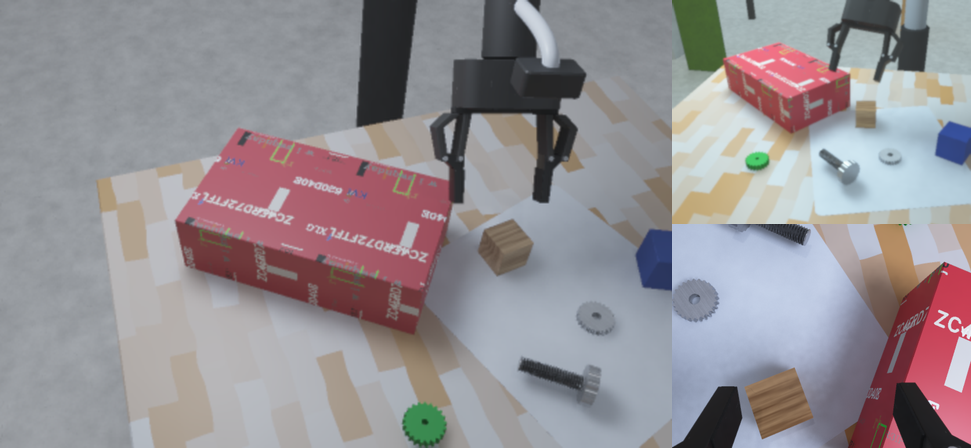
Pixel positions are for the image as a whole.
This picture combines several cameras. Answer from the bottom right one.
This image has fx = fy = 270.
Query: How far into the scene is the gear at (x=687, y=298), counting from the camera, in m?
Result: approximately 0.230 m
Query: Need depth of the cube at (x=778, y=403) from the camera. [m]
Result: approximately 0.190 m
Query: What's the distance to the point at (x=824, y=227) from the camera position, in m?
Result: approximately 0.262 m
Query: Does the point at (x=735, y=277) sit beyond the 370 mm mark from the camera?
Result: no
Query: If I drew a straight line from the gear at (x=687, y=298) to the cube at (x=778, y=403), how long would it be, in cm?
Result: approximately 12.5 cm
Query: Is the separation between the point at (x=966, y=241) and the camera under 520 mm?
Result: yes
